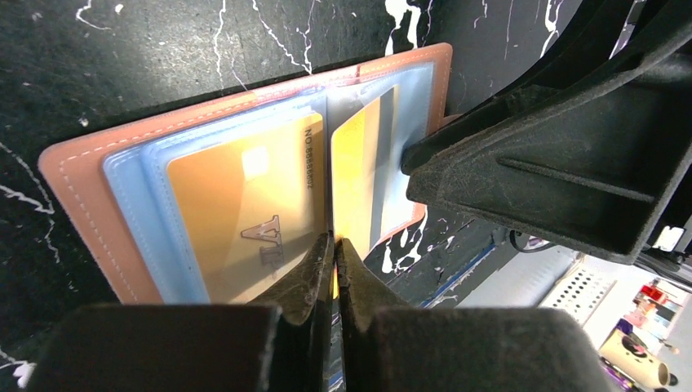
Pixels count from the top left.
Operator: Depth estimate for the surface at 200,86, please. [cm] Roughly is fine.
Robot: 10 cm.
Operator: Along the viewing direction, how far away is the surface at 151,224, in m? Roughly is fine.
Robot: 0.11 m.
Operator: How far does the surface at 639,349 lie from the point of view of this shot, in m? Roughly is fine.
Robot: 2.33 m.
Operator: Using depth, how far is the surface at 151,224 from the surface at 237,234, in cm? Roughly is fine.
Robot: 3 cm.
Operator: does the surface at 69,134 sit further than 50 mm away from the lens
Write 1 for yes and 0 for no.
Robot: 1
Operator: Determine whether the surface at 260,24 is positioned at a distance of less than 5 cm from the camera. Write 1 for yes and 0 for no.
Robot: 0
